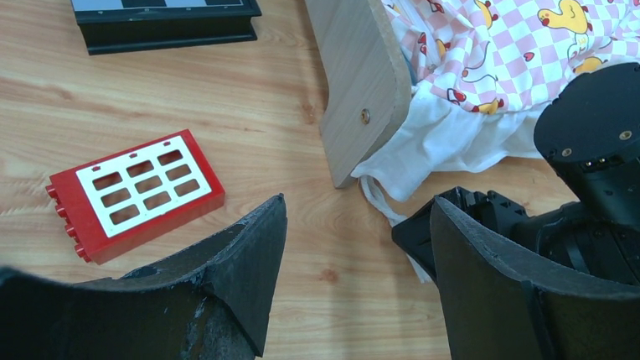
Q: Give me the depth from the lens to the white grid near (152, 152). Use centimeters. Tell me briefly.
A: Depth: 27.4 cm.
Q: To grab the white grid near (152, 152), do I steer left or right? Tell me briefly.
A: For the white grid near (152, 152), it's left.
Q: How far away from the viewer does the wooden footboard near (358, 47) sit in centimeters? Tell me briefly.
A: Looks like 28.7 cm.
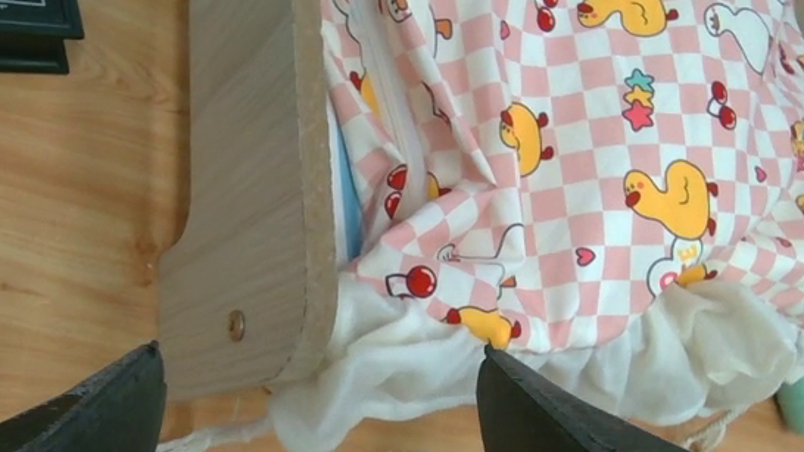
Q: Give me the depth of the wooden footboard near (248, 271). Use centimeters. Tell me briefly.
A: Depth: 24.5 cm.
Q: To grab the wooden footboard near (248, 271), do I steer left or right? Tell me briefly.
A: For the wooden footboard near (248, 271), it's left.
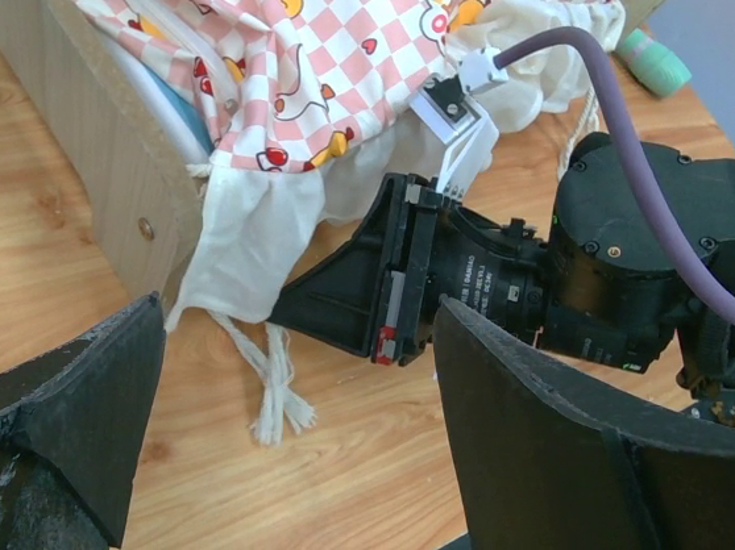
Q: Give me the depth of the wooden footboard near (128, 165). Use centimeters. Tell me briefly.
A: Depth: 26.5 cm.
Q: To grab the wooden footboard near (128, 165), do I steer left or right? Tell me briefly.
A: For the wooden footboard near (128, 165), it's left.
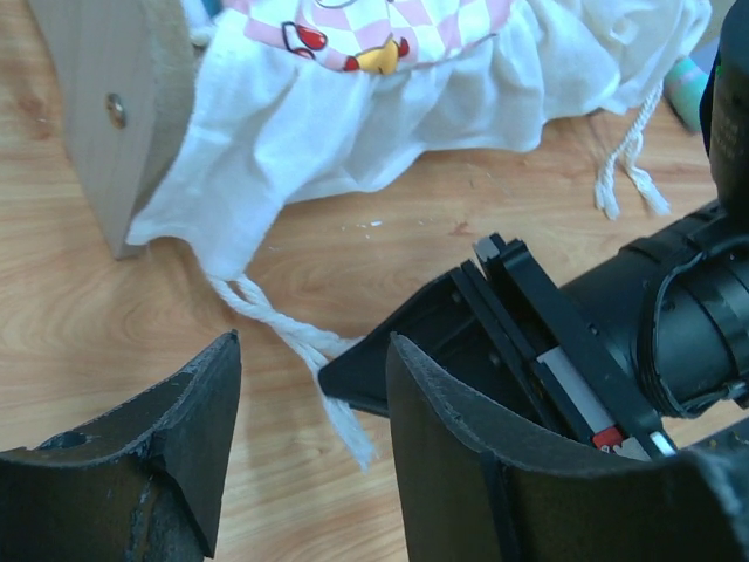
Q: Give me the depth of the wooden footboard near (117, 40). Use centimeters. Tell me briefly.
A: Depth: 15.8 cm.
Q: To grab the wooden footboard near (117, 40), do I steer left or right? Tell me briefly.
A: For the wooden footboard near (117, 40), it's left.
